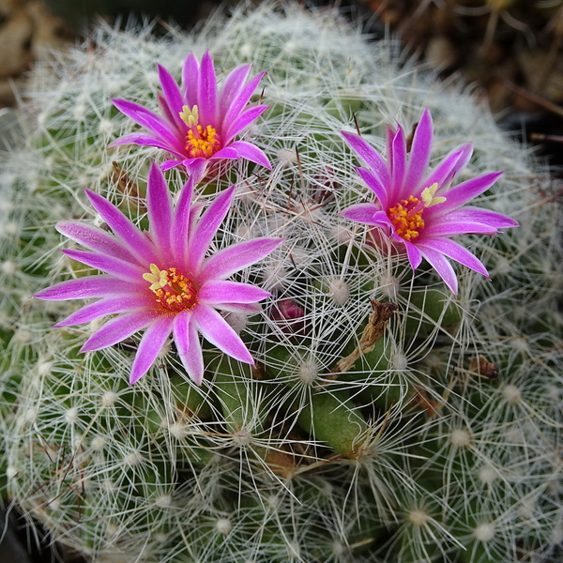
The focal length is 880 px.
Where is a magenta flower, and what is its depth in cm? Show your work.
Pixel: (162, 277)
Edges: (63, 251), (269, 294)
Apparent size = sqrt((269 - 63)**2 + (294 - 251)**2) = 210 px
True size ~ 1.8 cm
Depth = focal length * true size / apparent size = 880 * 1.8 / 210 = 7.5 cm
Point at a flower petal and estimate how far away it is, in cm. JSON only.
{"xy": [105, 309], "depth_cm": 7.4}
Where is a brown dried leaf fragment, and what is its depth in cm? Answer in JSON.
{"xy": [367, 336], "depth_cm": 7.9}
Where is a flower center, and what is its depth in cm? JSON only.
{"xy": [413, 212], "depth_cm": 8.2}
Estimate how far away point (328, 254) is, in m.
0.082
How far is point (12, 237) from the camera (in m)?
0.102
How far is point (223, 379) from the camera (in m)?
0.080
